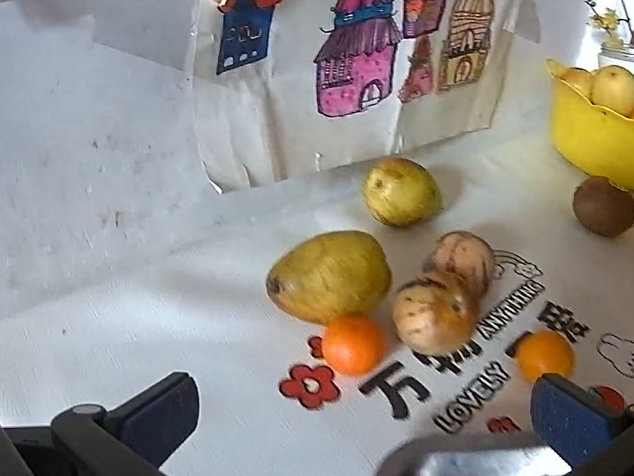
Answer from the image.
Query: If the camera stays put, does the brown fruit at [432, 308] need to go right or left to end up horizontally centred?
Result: left
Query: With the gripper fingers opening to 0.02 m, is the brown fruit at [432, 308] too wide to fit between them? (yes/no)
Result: yes
